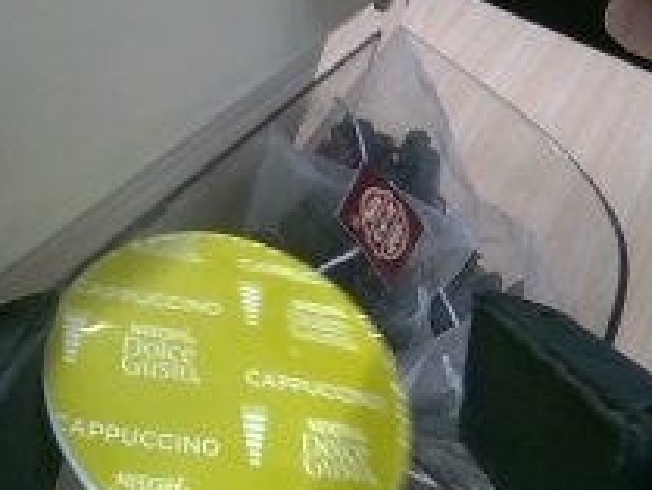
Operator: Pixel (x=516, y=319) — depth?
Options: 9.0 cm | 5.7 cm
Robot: 9.0 cm
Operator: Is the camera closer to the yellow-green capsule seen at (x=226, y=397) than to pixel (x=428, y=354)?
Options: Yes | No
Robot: Yes
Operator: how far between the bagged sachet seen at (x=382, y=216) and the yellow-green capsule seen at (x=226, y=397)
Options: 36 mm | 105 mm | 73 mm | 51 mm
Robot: 73 mm
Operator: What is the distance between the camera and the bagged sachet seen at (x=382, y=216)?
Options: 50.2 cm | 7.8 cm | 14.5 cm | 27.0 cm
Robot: 14.5 cm
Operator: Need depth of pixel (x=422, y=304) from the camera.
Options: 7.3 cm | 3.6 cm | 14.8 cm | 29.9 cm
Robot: 14.8 cm
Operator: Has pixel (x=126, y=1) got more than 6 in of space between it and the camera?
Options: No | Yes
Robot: No
